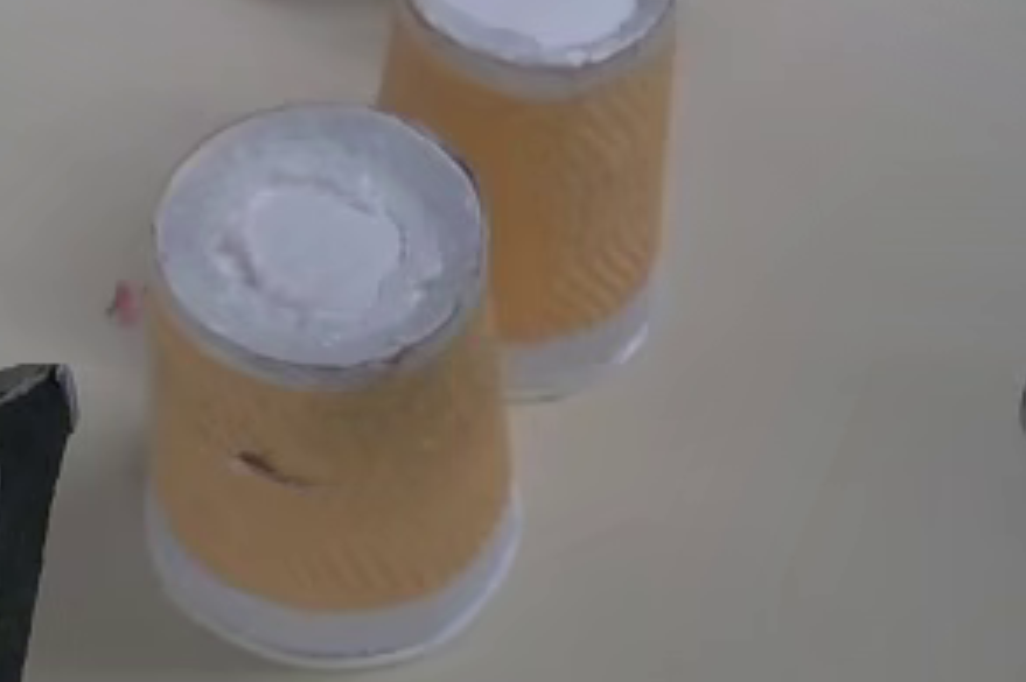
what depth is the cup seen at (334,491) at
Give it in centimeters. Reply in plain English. The estimated depth of the cup seen at (334,491) from the camera is 20.9 cm.
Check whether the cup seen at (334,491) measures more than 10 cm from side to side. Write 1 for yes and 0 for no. 0
